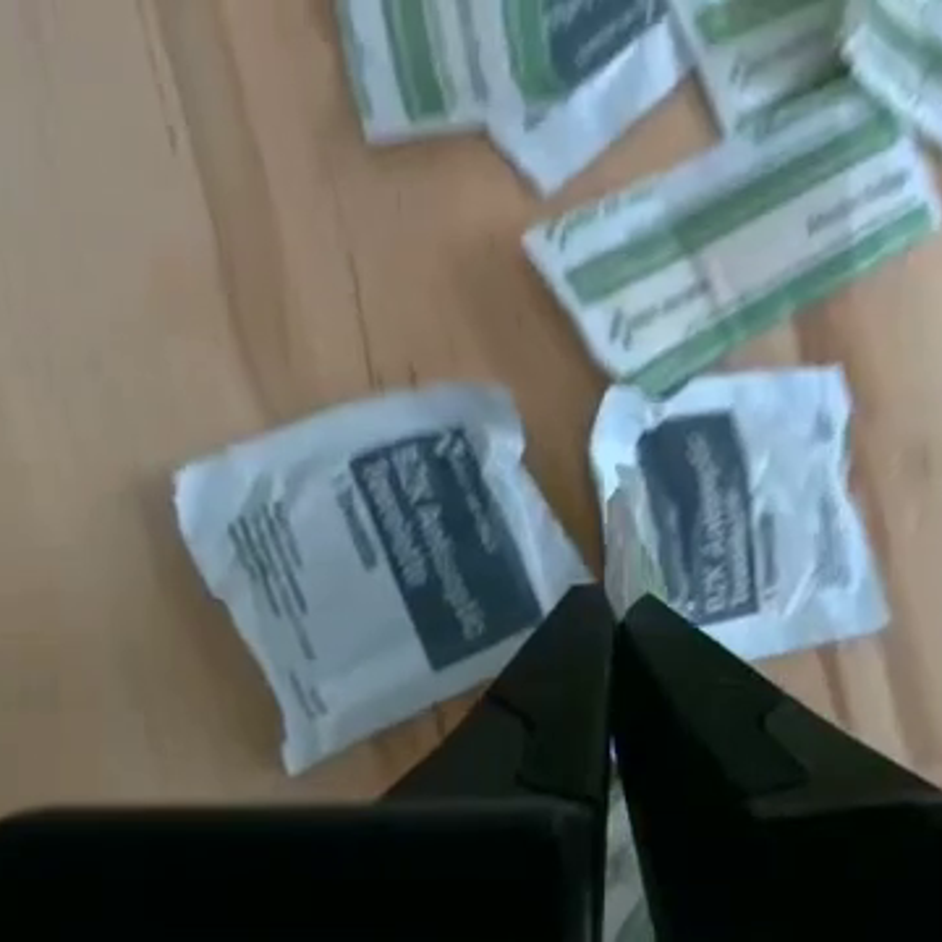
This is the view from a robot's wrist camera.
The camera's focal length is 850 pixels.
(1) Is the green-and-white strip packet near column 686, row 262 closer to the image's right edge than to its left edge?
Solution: yes
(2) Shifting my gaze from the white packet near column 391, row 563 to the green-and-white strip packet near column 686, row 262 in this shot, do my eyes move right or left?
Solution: right
